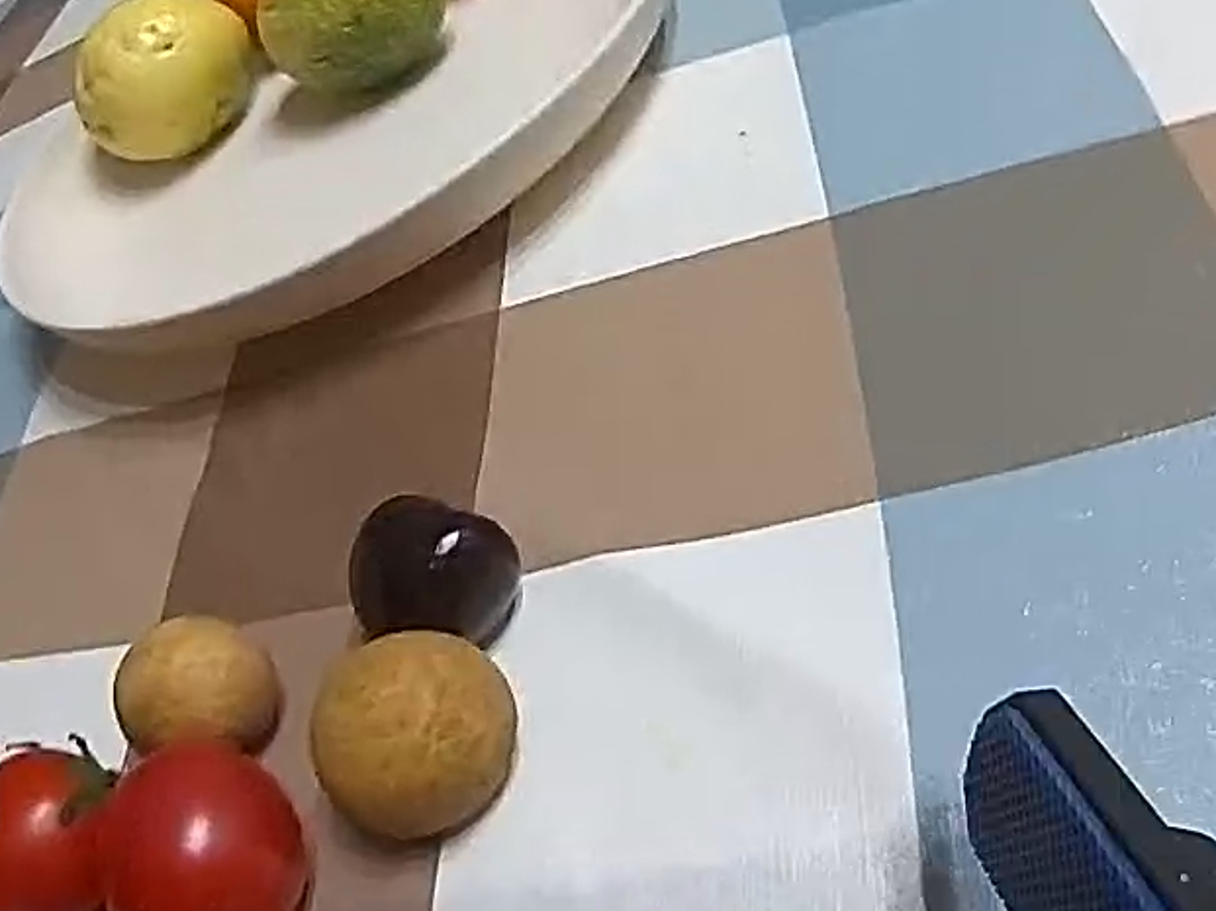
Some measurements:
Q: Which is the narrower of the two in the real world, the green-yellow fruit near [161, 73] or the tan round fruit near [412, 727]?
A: tan round fruit
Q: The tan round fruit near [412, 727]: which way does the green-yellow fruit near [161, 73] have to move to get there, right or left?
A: right
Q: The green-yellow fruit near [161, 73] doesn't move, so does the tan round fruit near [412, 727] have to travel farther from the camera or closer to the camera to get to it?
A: farther
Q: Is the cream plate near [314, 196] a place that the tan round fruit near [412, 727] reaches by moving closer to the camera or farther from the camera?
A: farther
